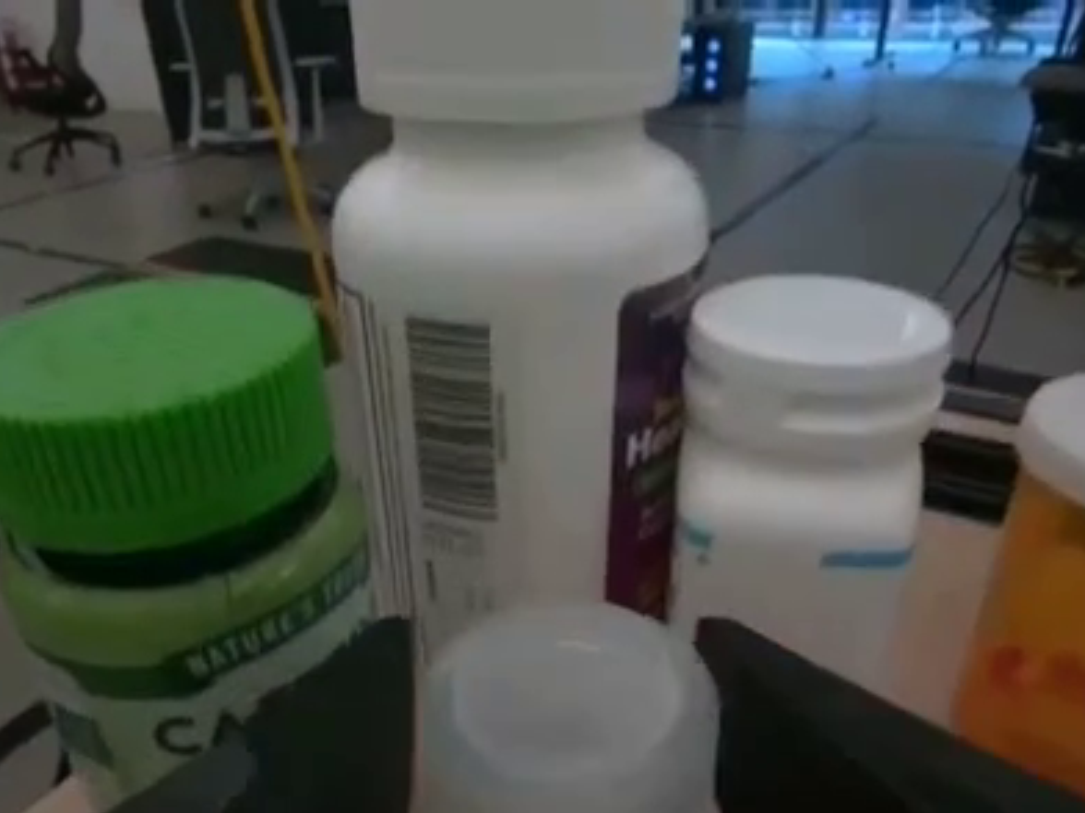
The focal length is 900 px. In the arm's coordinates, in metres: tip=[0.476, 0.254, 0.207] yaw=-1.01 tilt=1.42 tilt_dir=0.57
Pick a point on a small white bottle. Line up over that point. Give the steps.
Small white bottle: at (568, 761)
Spot straight below the gripper: (558, 662)
Offset right in the image ≈ 0.000 m
Offset up in the image ≈ -0.019 m
Image right, in the arm's axes = (cos(yaw), sin(yaw)) = (cos(-1.01), sin(-1.01)) = (0.532, -0.847)
Image up, in the arm's axes = (-sin(yaw), cos(yaw)) = (0.847, 0.532)
Move = offset right × image right + offset up × image up = 0.000 × (0.532, -0.847) + (-0.019) × (0.847, 0.532) = (-0.016, -0.010) m
New position = tip + move = (0.476, 0.254) + (-0.016, -0.010) = (0.460, 0.244) m
Length of the move = √((-0.016)² + (-0.010)²) = 0.019 m
Already lined up (within 0.02 m)? 0.019 < 0.02, so yes
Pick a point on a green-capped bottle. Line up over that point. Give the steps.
Green-capped bottle: at (161, 526)
Spot straight below the gripper: (558, 662)
Offset right in the image ≈ -0.043 m
Offset up in the image ≈ -0.001 m
Image right, in the arm's axes = (cos(yaw), sin(yaw)) = (cos(-1.01), sin(-1.01)) = (0.532, -0.847)
Image up, in the arm's axes = (-sin(yaw), cos(yaw)) = (0.847, 0.532)
Move = offset right × image right + offset up × image up = -0.043 × (0.532, -0.847) + (-0.001) × (0.847, 0.532) = (-0.024, 0.036) m
New position = tip + move = (0.476, 0.254) + (-0.024, 0.036) = (0.452, 0.290) m
Length of the move = √((-0.024)² + 0.036²) = 0.043 m
Already lined up (within 0.02 m)? 0.043 ≥ 0.02, so no
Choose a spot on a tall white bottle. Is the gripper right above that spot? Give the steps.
Tall white bottle: at (510, 360)
Spot straight below the gripper: (558, 662)
Offset right in the image ≈ -0.003 m
Offset up in the image ≈ 0.043 m
Image right, in the arm's axes = (cos(yaw), sin(yaw)) = (cos(-1.01), sin(-1.01)) = (0.532, -0.847)
Image up, in the arm's axes = (-sin(yaw), cos(yaw)) = (0.847, 0.532)
Move = offset right × image right + offset up × image up = -0.003 × (0.532, -0.847) + 0.043 × (0.847, 0.532) = (0.035, 0.025) m
New position = tip + move = (0.476, 0.254) + (0.035, 0.025) = (0.511, 0.279) m
Length of the move = √(0.035² + 0.025²) = 0.043 m
Lined up (within 0.02 m)? 0.043 ≥ 0.02, so no
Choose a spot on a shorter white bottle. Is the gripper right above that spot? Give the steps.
Shorter white bottle: at (817, 454)
Spot straight below the gripper: (558, 662)
Offset right in the image ≈ 0.042 m
Offset up in the image ≈ 0.034 m
Image right, in the arm's axes = (cos(yaw), sin(yaw)) = (cos(-1.01), sin(-1.01)) = (0.532, -0.847)
Image up, in the arm's axes = (-sin(yaw), cos(yaw)) = (0.847, 0.532)
Move = offset right × image right + offset up × image up = 0.042 × (0.532, -0.847) + 0.034 × (0.847, 0.532) = (0.051, -0.017) m
New position = tip + move = (0.476, 0.254) + (0.051, -0.017) = (0.527, 0.237) m
Length of the move = √(0.051² + (-0.017)²) = 0.054 m
Lined up (within 0.02 m)? 0.054 ≥ 0.02, so no
